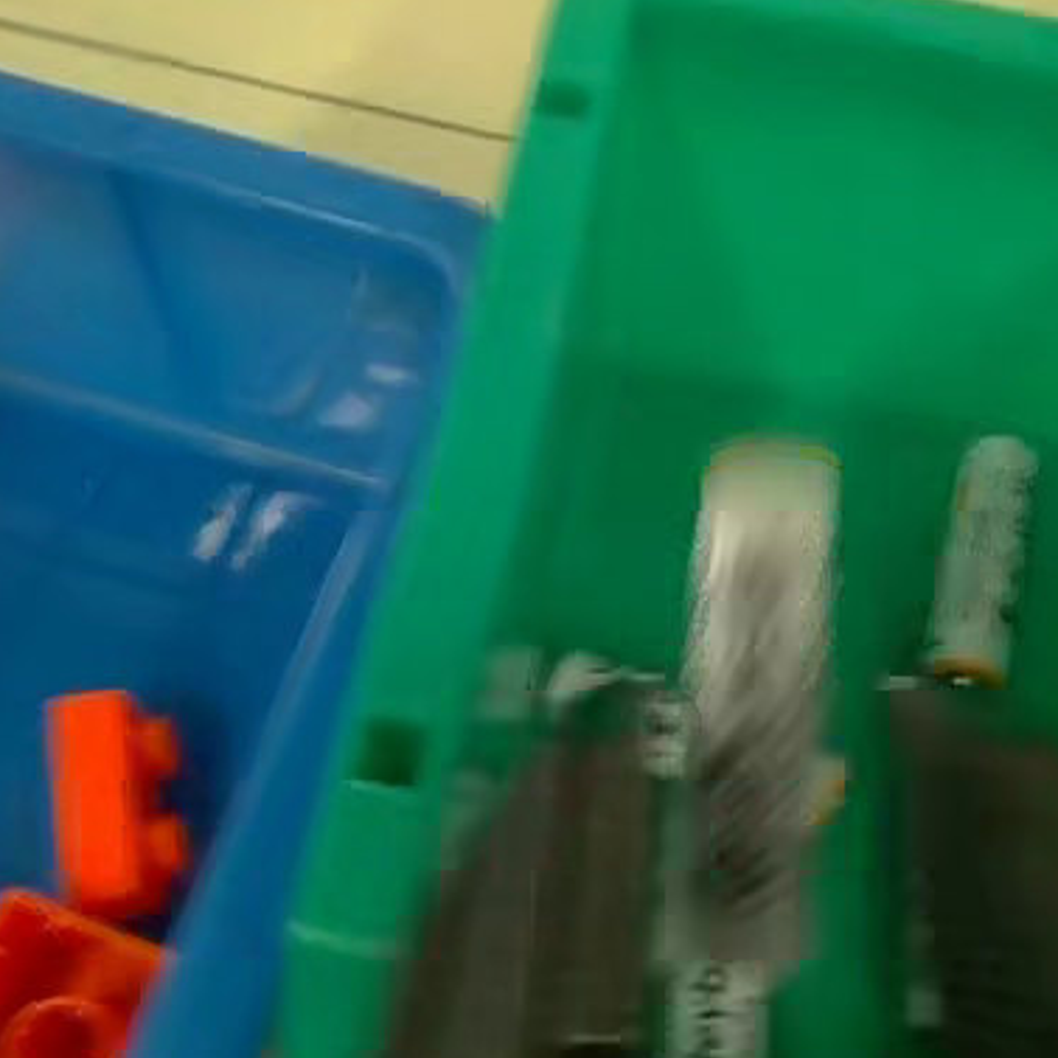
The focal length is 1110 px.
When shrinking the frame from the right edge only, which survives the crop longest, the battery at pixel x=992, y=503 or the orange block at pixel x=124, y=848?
The orange block.
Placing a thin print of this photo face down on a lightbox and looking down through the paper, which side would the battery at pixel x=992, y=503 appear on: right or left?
Left.
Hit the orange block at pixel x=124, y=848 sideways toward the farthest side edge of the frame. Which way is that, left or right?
Right.
